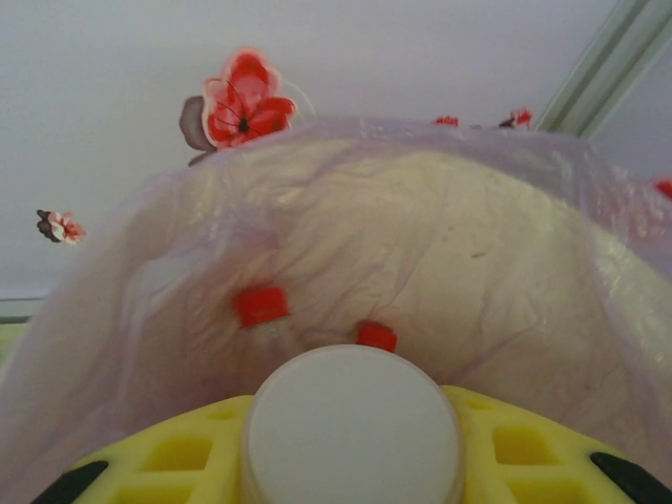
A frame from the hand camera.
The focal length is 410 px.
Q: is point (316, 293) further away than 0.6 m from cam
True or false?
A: false
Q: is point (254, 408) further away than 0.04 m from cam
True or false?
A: true
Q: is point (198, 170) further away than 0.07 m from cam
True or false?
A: true
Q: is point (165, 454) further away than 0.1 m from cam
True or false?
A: false
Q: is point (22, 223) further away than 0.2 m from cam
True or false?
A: true
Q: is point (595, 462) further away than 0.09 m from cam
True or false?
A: false
